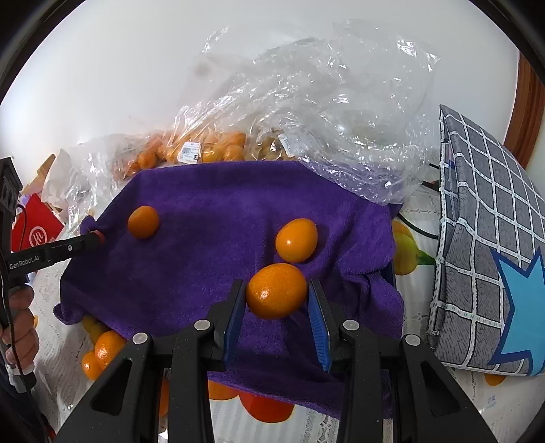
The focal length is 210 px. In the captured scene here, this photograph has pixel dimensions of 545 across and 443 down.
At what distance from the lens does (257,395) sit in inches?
4.33

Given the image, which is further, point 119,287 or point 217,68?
point 217,68

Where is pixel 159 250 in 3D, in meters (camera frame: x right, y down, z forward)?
(-0.126, 0.020, 0.201)

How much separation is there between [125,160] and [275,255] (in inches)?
13.89

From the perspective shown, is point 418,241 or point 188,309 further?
point 418,241

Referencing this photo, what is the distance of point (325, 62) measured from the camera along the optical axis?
195 mm

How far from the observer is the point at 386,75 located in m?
0.130

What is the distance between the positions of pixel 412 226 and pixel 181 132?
0.388 meters

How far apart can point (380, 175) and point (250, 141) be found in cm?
19.2

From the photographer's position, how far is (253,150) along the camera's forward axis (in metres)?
0.273

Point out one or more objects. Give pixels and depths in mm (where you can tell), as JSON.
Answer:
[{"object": "purple towel", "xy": [204, 218], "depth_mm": 225}, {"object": "round orange", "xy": [143, 222], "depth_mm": 202}, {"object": "grey checked cushion", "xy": [484, 245]}]

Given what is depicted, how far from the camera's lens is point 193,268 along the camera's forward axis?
18.1cm

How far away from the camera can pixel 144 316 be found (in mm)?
151

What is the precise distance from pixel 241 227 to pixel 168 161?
0.255 metres

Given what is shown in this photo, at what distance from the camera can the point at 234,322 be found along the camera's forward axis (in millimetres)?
84

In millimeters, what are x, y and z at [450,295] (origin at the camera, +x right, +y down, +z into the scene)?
(130, 47, 111)

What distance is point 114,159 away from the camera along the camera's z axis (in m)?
0.295

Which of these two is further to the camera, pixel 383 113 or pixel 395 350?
pixel 383 113
